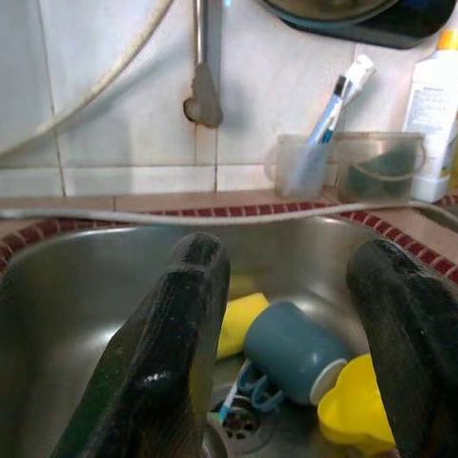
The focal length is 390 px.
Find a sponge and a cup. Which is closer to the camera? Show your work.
Sponge: at (242, 310), depth ~ 47.2 cm
Cup: at (298, 360), depth ~ 38.4 cm
Comparison: 38.4 < 47.2
Closer to the camera: cup
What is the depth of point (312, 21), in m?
0.46
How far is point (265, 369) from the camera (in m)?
0.40
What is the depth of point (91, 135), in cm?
44.5
